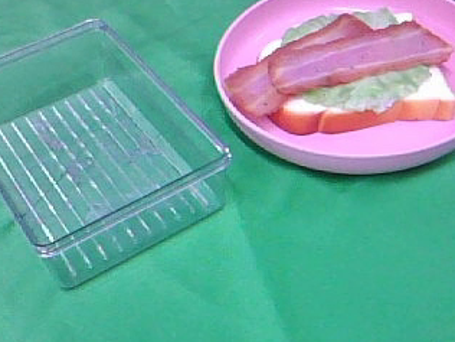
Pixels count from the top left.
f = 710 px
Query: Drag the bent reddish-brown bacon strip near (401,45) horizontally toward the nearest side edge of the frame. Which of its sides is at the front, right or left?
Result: right
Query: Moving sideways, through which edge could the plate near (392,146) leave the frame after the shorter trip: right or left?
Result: right
